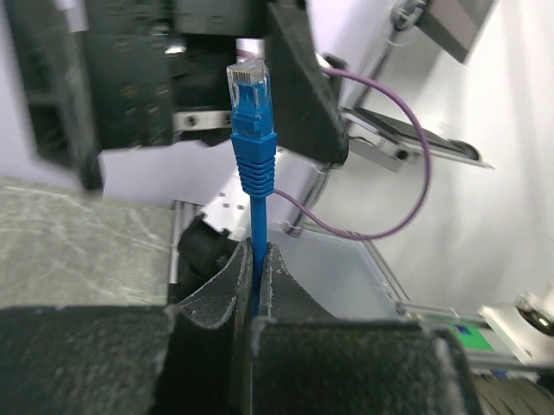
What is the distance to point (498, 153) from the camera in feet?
3.40

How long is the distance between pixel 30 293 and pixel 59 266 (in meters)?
0.06

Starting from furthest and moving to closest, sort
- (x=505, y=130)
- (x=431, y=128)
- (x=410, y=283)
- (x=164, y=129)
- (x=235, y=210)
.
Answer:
(x=410, y=283) > (x=505, y=130) > (x=431, y=128) > (x=235, y=210) > (x=164, y=129)

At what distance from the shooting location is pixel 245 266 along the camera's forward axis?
112 mm

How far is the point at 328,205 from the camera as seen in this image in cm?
96.1

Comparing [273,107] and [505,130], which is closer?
[273,107]

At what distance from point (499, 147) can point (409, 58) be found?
464mm

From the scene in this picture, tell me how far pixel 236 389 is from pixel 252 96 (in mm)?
79

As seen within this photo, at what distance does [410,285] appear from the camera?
51.28 inches

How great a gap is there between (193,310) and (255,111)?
0.06 meters

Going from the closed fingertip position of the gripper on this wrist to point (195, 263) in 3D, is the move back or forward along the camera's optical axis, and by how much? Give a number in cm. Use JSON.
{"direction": "forward", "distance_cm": 34.8}

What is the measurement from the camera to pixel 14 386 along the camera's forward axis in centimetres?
2.9

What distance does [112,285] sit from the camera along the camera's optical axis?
0.53 m

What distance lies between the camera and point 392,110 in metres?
0.79

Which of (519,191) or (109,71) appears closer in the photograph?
(109,71)

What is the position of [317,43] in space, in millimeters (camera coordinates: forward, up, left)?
(694, 342, -85)

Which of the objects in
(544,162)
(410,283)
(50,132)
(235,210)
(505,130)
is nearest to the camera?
(50,132)

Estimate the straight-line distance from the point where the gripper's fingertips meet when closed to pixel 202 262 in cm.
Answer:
35.7

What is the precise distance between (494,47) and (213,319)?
1.05m

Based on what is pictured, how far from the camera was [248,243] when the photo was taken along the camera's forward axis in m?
0.14

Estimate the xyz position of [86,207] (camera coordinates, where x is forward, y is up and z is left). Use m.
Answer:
(0.664, 0.003, 0.373)

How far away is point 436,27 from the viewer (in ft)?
1.88

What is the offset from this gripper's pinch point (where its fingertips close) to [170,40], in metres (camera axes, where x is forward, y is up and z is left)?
(0.010, 0.098, 0.044)

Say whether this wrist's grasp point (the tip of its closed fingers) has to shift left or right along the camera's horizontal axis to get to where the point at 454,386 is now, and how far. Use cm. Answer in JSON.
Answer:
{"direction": "right", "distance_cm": 2.1}

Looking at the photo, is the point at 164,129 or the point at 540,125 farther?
the point at 540,125

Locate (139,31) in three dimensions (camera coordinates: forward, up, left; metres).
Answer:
(0.152, 0.081, 0.062)

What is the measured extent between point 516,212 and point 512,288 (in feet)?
1.54
